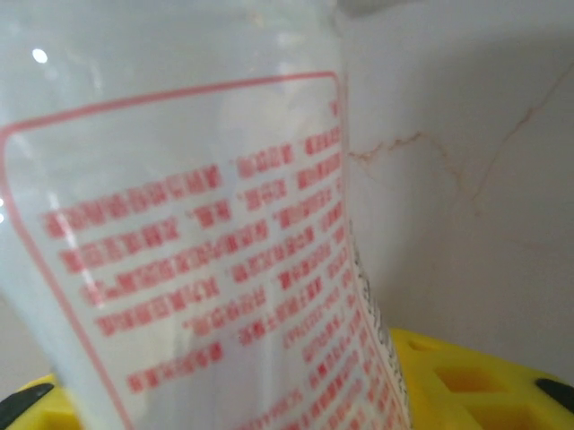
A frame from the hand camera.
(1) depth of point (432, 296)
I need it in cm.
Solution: approx. 10.6 centimeters
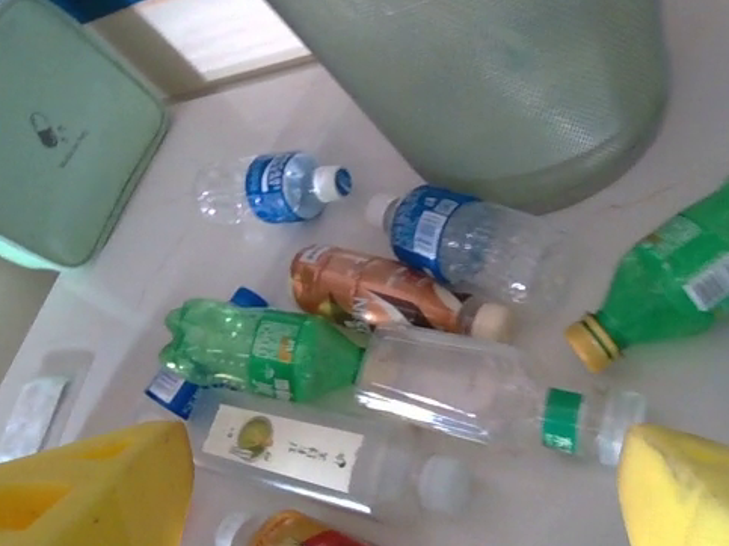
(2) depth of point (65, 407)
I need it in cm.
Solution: approx. 60.9 centimeters
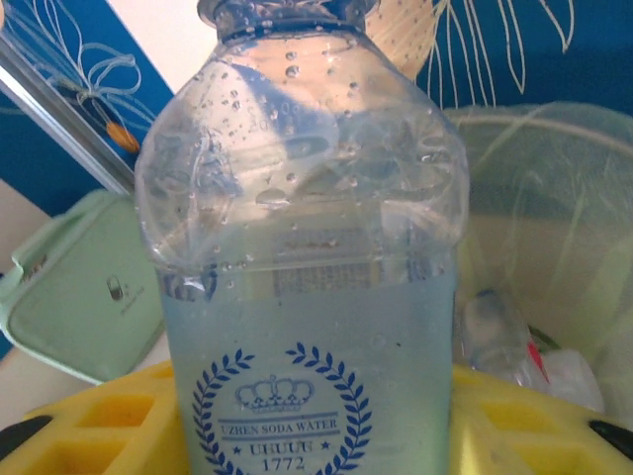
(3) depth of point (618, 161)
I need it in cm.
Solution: approx. 22.1 centimeters
